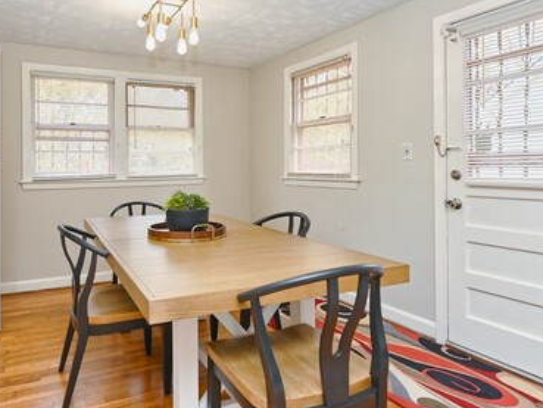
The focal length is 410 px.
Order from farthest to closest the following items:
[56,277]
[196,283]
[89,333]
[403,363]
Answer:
[56,277], [403,363], [89,333], [196,283]

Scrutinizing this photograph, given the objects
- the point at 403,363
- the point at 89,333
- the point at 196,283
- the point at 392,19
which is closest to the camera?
the point at 196,283

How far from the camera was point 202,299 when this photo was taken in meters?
1.28

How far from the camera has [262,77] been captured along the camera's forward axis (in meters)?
4.64

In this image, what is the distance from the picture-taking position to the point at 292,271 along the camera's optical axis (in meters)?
1.59

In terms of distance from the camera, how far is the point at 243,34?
3.58 metres

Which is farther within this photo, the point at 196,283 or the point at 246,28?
the point at 246,28

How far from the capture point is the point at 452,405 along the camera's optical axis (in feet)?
7.48

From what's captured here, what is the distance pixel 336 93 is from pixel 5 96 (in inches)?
121

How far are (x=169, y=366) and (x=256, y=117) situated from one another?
3247 mm

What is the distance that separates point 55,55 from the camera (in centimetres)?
360

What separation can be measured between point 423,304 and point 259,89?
2799 millimetres

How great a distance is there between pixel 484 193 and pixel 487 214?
0.41 ft

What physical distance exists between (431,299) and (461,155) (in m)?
1.00

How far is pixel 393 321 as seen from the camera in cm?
339

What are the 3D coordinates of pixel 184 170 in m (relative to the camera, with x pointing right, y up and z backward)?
(-1.01, 0.39, -4.54)

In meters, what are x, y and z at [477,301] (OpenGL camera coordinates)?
(1.23, -0.58, -2.87)

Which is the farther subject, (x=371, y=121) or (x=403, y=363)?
(x=371, y=121)

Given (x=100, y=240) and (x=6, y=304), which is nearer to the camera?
(x=100, y=240)

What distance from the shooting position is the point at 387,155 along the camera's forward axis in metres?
3.33

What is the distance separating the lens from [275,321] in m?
2.69

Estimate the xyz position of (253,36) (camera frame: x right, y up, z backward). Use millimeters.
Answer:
(-179, 1531, -3649)

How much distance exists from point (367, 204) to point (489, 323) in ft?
3.75
